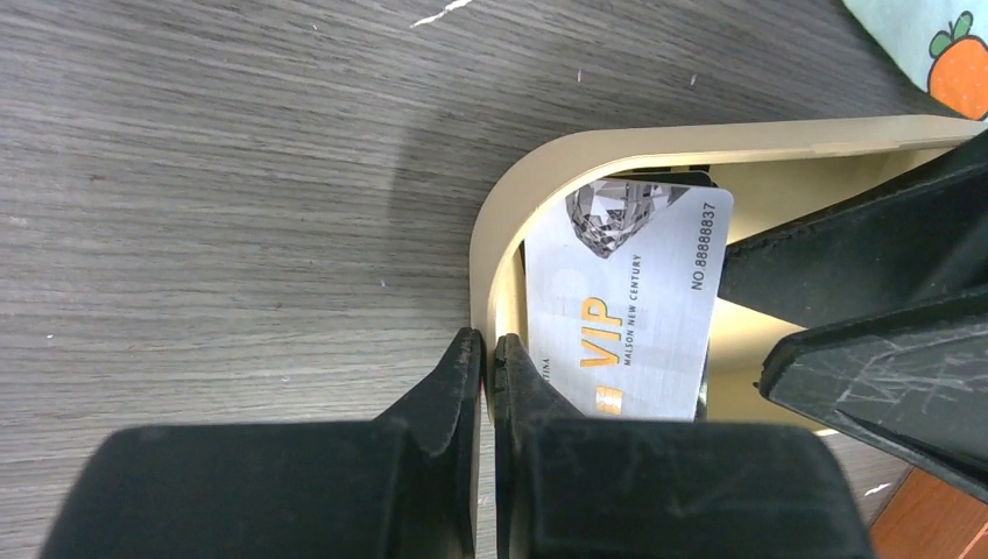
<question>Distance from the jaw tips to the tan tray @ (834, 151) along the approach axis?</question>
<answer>approx. 0.023 m</answer>
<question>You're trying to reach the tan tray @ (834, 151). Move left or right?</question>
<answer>right</answer>
